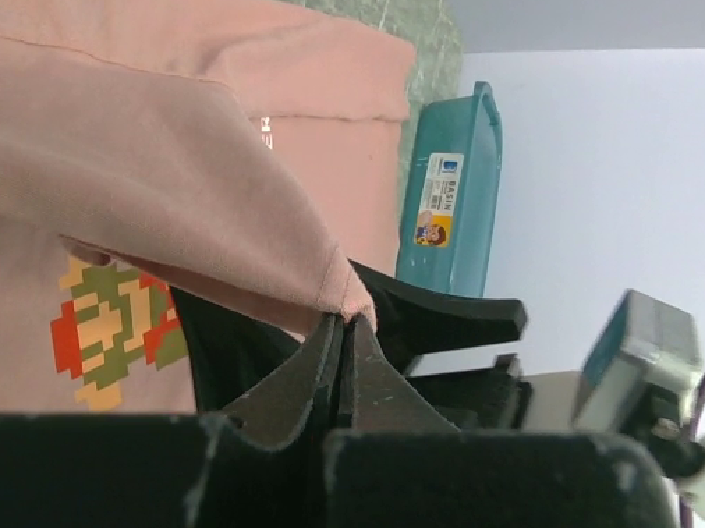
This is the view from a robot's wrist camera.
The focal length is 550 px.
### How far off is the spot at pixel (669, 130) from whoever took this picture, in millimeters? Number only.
829

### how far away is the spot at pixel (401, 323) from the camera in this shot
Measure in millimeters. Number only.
229

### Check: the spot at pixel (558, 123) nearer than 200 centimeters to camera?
Yes

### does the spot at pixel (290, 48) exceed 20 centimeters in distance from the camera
Yes

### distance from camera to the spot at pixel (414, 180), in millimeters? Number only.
727

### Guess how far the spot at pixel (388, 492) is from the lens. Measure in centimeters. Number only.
3.1

